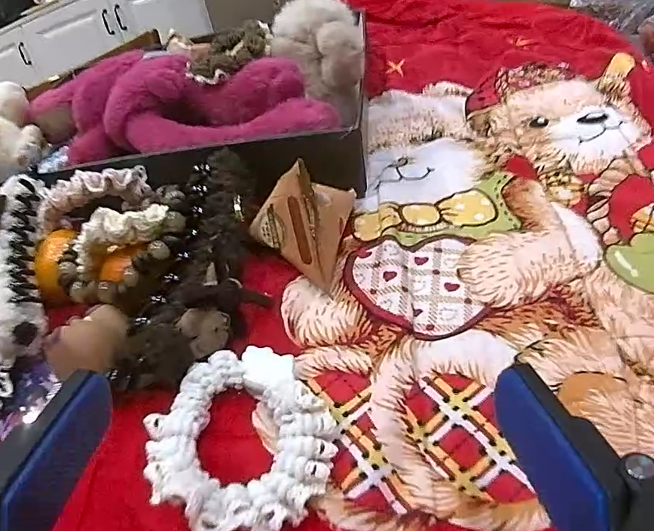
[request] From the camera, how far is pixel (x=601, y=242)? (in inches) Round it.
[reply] 7 in
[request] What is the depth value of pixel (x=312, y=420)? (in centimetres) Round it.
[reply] 15 cm
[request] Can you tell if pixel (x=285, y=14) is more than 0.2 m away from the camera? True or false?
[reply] true
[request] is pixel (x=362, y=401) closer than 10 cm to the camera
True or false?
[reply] false
